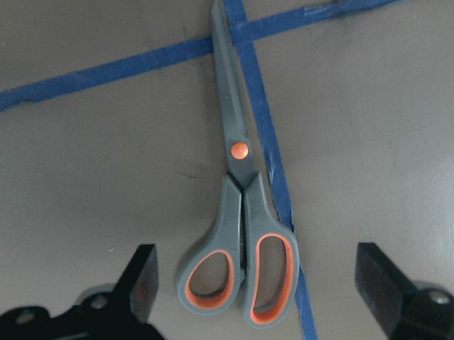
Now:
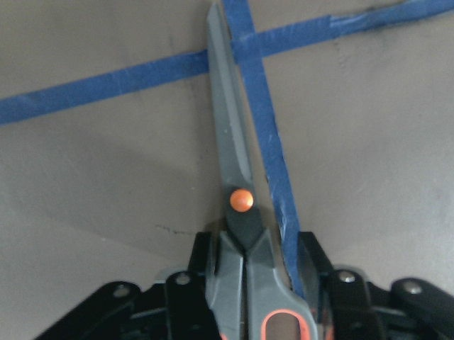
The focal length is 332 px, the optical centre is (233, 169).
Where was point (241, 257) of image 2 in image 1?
[240, 194]
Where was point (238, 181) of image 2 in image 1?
[237, 136]
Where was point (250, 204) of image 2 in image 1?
[246, 153]
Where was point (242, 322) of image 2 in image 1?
[241, 244]
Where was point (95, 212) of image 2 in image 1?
[129, 162]
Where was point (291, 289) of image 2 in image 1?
[278, 220]
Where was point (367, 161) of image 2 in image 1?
[334, 120]
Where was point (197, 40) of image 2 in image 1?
[204, 28]
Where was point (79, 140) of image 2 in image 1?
[116, 107]
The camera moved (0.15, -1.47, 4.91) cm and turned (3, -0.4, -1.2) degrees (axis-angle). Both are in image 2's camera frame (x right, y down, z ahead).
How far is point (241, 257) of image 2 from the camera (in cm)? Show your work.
Same point in image 1: (240, 194)
Lens distortion: small
With the camera's turn undone = (240, 194) rotated by (-3, 0.4, 1.2) degrees = (242, 212)
Parallax in y = 212 - 257 = -45 px
Pixels from centre = 212 - 169 = 43 px
Depth = (focal length * move down - pixels from centre * move ahead) / parallax = (332 * (-1.47) - 43 * 4.91) / (-45) = (-488.04 - 211.13) / (-45) = -699.17 / (-45) = 15.5 cm
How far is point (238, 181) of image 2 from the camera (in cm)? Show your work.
Same point in image 1: (237, 136)
Lens distortion: small
With the camera's turn undone = (237, 136) rotated by (-3, 0.4, 1.2) degrees = (240, 154)
Parallax in y = 154 - 181 = -27 px
Pixels from centre = 154 - 169 = -15 px
Depth = (focal length * move down - pixels from centre * move ahead) / parallax = (332 * (-1.47) - (-15) * 4.91) / (-27) = (-488.04 - (-73.65)) / (-27) = -414.39 / (-27) = 15.3 cm
